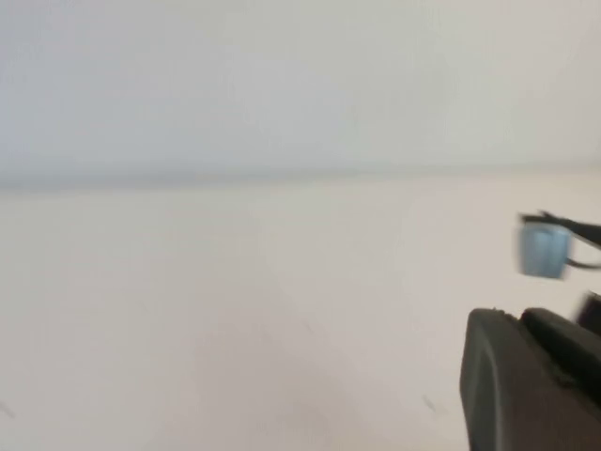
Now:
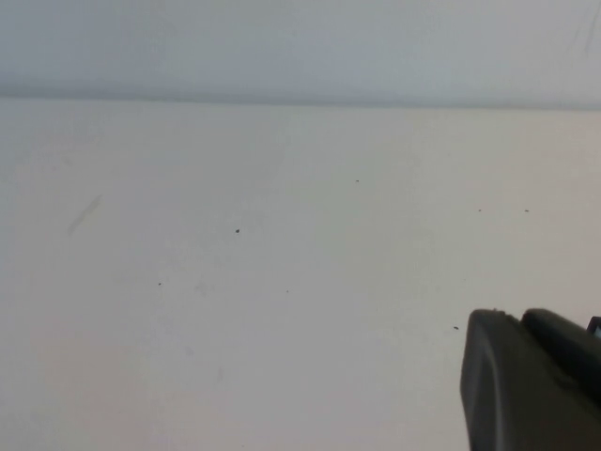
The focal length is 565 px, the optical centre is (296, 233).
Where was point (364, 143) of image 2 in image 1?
[148, 235]
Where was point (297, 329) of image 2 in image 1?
out of view
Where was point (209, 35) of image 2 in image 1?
out of view
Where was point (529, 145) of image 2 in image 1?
[308, 227]
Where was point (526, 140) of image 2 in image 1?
[305, 221]
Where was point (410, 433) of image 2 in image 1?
out of view
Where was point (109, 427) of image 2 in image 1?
out of view
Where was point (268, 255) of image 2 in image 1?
[35, 413]
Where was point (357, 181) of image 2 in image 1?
[139, 291]
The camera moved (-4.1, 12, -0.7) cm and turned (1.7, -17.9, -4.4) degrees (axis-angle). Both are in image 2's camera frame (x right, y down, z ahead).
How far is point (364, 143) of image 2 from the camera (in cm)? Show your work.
Same point in image 1: (148, 235)
Lens distortion: small
Without the rotation = (148, 235) rotated by (-1.7, 17.9, 4.4) degrees = (327, 247)
Shift in y = 247 - 143 = 104 px
Pixels from centre = 247 - 233 = 14 px
Depth = (focal length * move down - pixels from centre * move ahead) / shift = (565 * 12 - 14 * (-0.7)) / 104 = (6780 - (-9.8)) / 104 = 6789.8 / 104 = 65.3 cm
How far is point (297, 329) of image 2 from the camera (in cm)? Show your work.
Same point in image 1: out of view, so can't triangulate
Estimated depth ~ 39.5 cm
